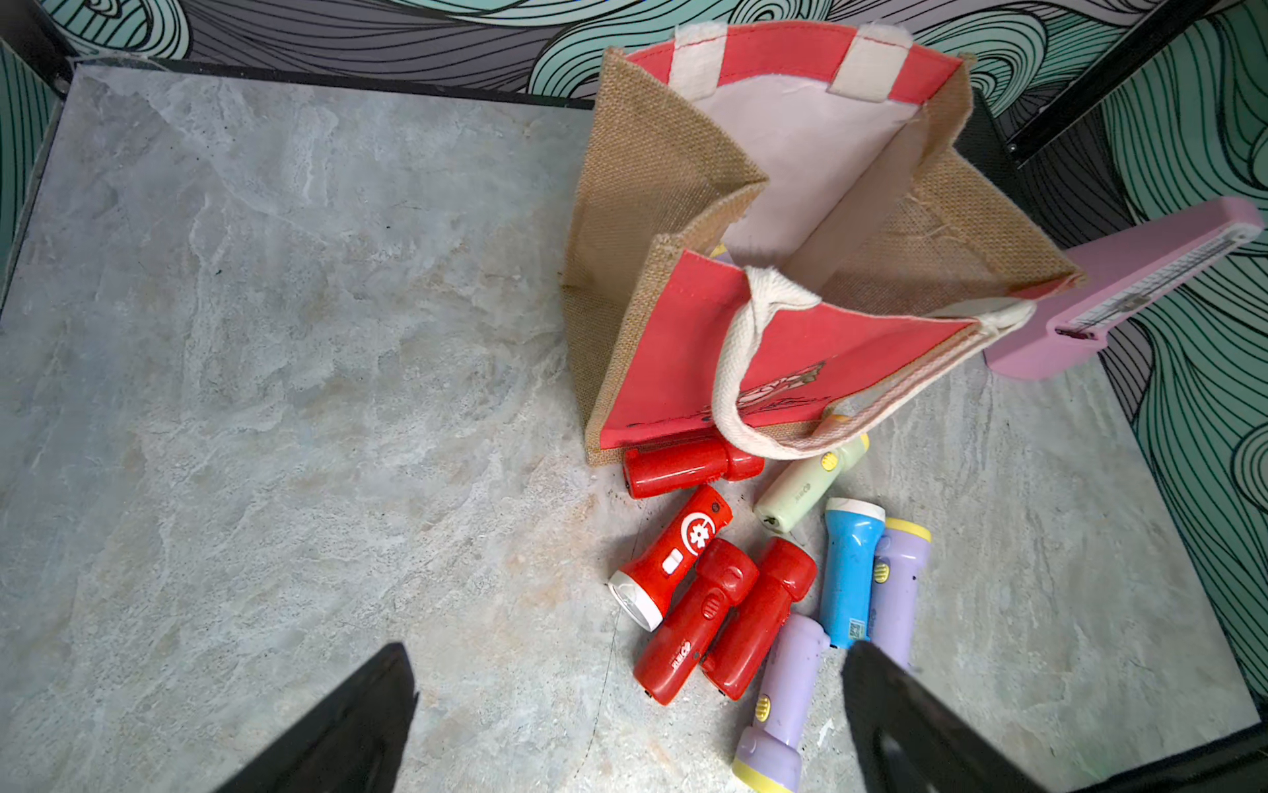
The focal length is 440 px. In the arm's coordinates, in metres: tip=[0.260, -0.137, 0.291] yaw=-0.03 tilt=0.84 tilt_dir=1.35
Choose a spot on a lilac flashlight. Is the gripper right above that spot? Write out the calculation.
Lilac flashlight: pixel (768, 758)
Spot straight below the gripper: (554, 599)
Offset right in the picture ≈ 0.153 m
Offset up in the picture ≈ -0.098 m
Picture right, in the arm's axes = (cos(yaw), sin(yaw)) = (cos(-0.03), sin(-0.03)) = (1.000, -0.030)
Picture up, in the arm's axes = (-sin(yaw), cos(yaw)) = (0.030, 1.000)
Move = offset right × picture right + offset up × picture up = 0.153 × (1.000, -0.030) + (-0.098) × (0.030, 1.000) = (0.150, -0.103) m
Goal = tip + move = (0.260, -0.137) + (0.150, -0.103) = (0.410, -0.240) m
Length of the move = √(0.150² + (-0.103)²) = 0.182 m
Lined up (within 0.02 m)? 0.182 ≥ 0.02, so no
